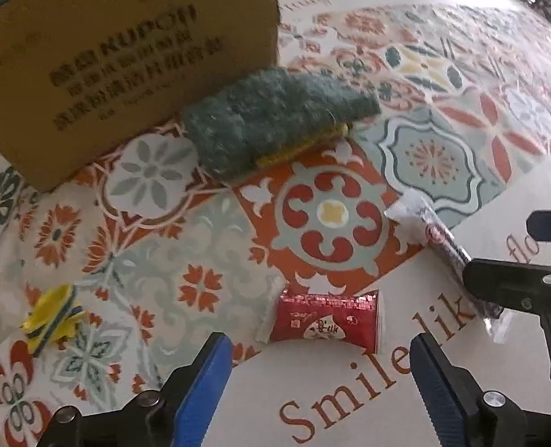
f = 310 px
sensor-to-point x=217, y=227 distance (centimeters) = 19.4
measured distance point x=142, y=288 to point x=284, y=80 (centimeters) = 17.2
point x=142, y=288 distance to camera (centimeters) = 18.0
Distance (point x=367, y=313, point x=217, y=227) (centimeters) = 10.4
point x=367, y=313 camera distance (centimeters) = 14.9
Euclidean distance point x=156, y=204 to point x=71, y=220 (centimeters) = 7.8
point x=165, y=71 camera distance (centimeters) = 19.6
